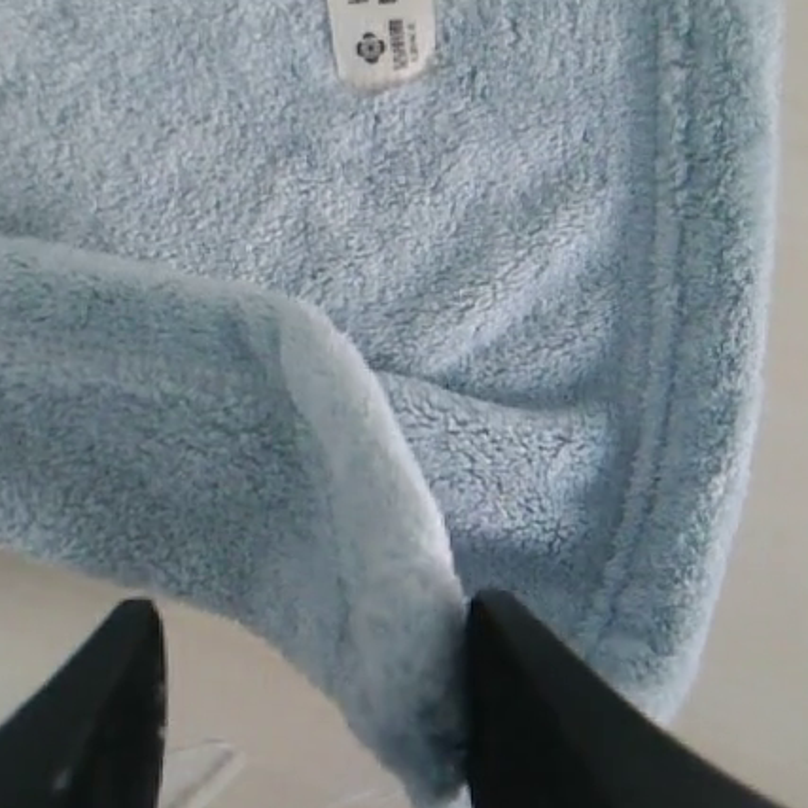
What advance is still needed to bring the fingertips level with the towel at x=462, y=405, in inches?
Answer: 3.8
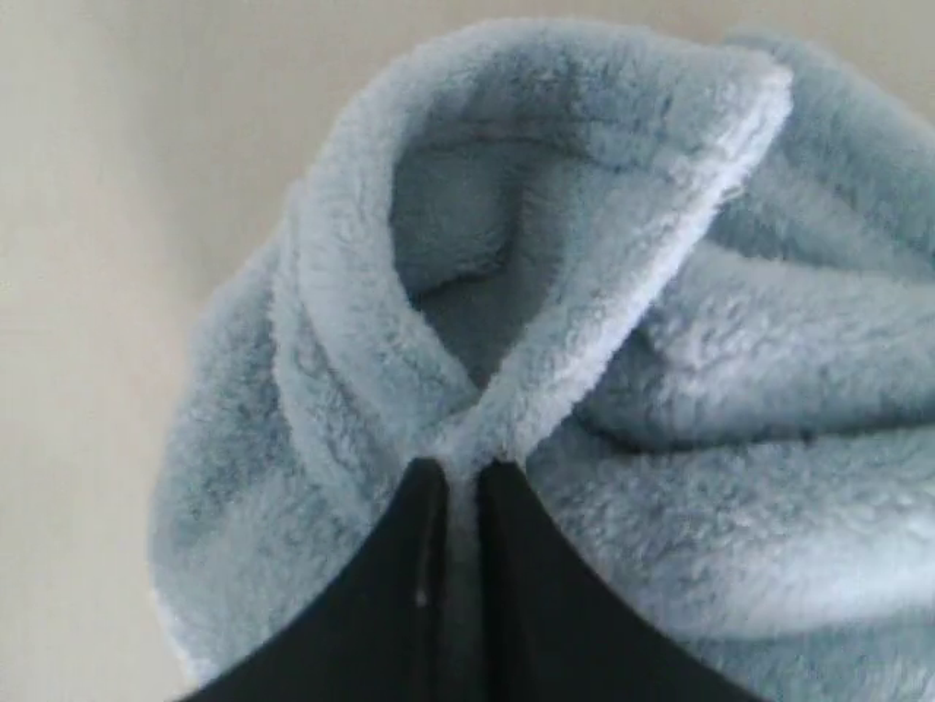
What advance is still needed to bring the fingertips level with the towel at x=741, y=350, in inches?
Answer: 0.6
